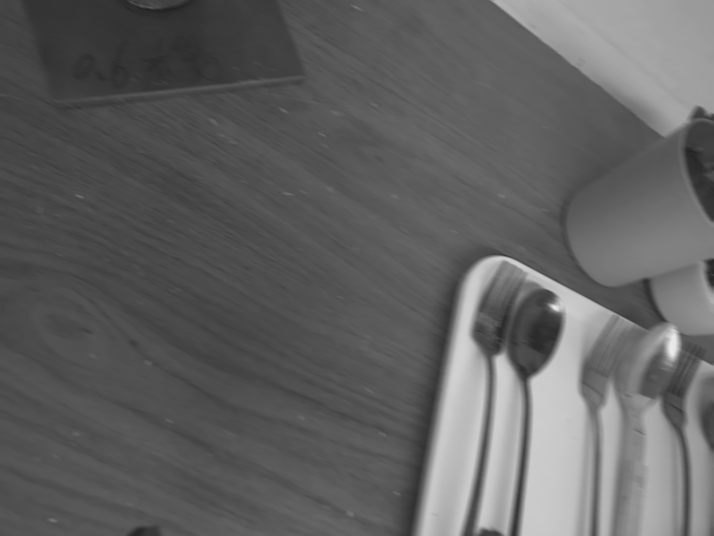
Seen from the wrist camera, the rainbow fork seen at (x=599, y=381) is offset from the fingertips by 216mm right.
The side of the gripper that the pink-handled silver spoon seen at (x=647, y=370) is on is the right.
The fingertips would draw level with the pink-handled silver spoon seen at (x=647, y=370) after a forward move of 163mm.
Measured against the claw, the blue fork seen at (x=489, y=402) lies right.
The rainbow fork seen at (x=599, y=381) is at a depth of 276mm.
